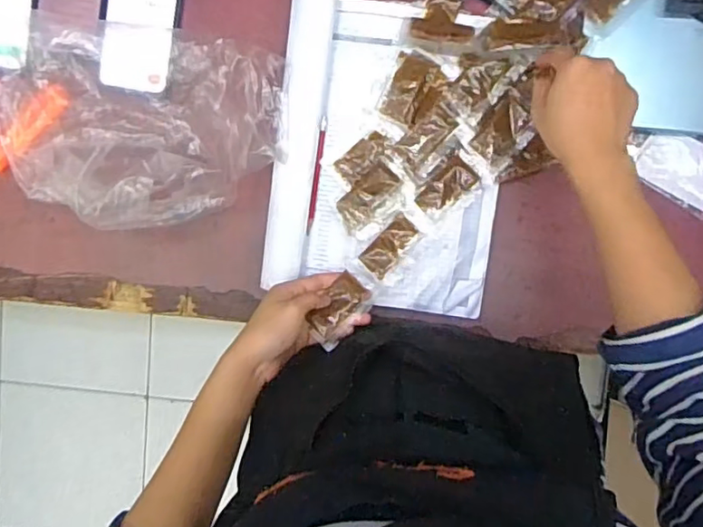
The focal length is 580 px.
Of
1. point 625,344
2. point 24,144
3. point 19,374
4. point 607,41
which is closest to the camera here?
point 625,344

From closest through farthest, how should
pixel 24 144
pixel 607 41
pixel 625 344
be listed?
pixel 625 344, pixel 607 41, pixel 24 144

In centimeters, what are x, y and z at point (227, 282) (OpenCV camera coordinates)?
(-13.4, 2.0, 63.3)

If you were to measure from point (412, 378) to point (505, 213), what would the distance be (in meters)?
0.220

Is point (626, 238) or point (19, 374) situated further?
point (19, 374)

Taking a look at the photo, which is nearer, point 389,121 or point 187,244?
point 389,121

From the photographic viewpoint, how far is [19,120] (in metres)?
0.574

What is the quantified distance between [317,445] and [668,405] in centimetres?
25.1

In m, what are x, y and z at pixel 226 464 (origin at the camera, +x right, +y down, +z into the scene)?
(-0.104, 0.166, 0.481)

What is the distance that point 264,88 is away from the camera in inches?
21.49

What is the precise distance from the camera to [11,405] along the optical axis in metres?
1.636

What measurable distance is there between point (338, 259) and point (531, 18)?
0.957 feet

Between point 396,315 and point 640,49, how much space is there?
0.342m

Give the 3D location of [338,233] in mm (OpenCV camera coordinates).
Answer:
(-13, -31, 591)

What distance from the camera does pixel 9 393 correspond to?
1624 mm

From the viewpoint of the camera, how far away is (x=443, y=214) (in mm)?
575

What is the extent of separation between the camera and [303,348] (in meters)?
0.550

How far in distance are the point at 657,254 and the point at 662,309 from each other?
39 millimetres

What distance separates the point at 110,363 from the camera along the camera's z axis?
1551mm

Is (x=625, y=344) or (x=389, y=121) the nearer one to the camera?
(x=625, y=344)

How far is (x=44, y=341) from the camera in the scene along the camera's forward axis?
1561 millimetres

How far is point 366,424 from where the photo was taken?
1.444 feet

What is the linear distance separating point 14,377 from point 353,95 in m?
1.468
